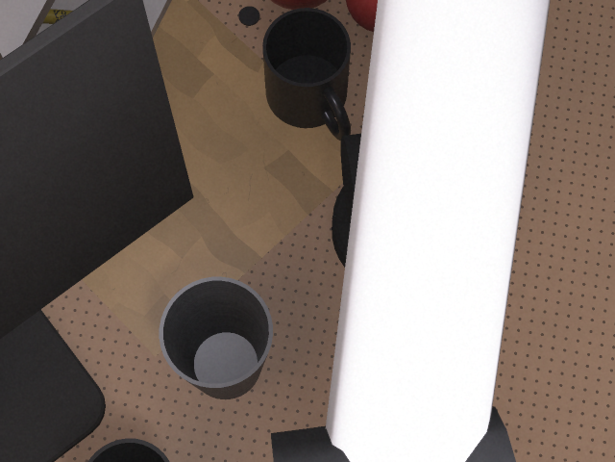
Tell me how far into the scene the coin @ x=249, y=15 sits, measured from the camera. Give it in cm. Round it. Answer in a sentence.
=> The distance from the camera to the coin @ x=249, y=15 is 103 centimetres.
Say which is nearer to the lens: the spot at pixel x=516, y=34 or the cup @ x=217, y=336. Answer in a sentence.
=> The nearer to the camera, of the spot at pixel x=516, y=34 and the cup @ x=217, y=336, is the spot at pixel x=516, y=34.
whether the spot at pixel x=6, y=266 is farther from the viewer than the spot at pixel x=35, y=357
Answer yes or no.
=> No
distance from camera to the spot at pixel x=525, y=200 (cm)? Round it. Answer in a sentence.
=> Measured from the camera, the spot at pixel x=525, y=200 is 98 centimetres away.
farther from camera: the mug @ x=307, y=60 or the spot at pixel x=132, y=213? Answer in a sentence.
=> Of the mug @ x=307, y=60 and the spot at pixel x=132, y=213, the one with the larger depth is the mug @ x=307, y=60.
